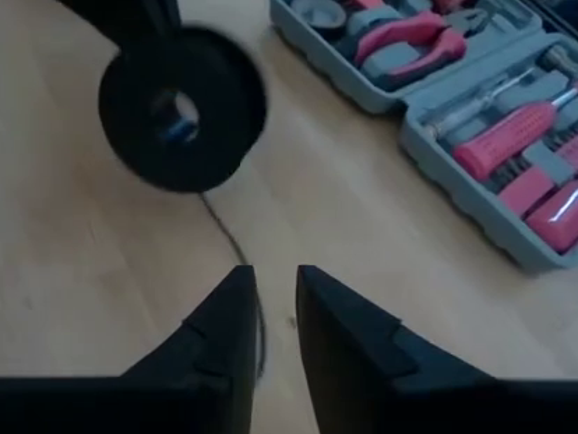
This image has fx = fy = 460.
Is `depth(the round black spool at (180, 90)) - depth(the tool kit)` negative or positive?

negative

Is a leftward move in the image the correct choice for getting from the tool kit to the round black spool?

yes

If a detector's box for the tool kit landed squarely on the round black spool, is the box displaced to the right or left of where it belongs?

left

If two balls were rolled at equal speed straight from the camera, one to the round black spool and one to the tool kit, which object would be hit first, the round black spool or the tool kit?

the round black spool

